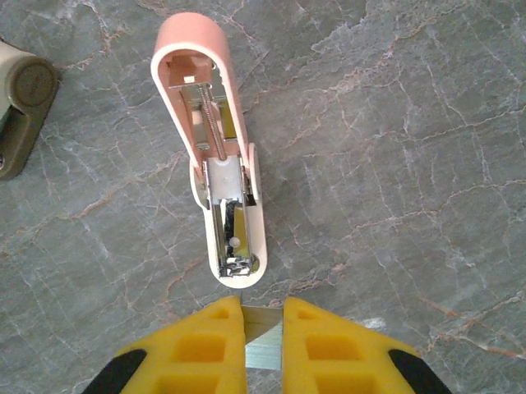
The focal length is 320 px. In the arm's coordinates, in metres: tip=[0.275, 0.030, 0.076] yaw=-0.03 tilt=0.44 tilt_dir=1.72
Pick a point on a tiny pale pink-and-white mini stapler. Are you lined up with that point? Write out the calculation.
Tiny pale pink-and-white mini stapler: pixel (192, 71)
Going straight down, the gripper lands at: (267, 315)
Error right in the picture ~ -0.021 m
Error up in the picture ~ 0.071 m
Picture right, in the arm's axes = (cos(yaw), sin(yaw)) = (cos(-0.03), sin(-0.03)) = (1.000, -0.030)
Picture up, in the arm's axes = (-sin(yaw), cos(yaw)) = (0.030, 1.000)
Move = error right * picture right + error up * picture up = -0.021 * (1.000, -0.030) + 0.071 * (0.030, 1.000) = (-0.019, 0.072) m
Goal = tip + move = (0.275, 0.030) + (-0.019, 0.072) = (0.256, 0.102) m
Length of the move = sqrt((-0.019)**2 + 0.072**2) = 0.074 m
Lined up (within 0.02 m)? 0.074 >= 0.02, so no
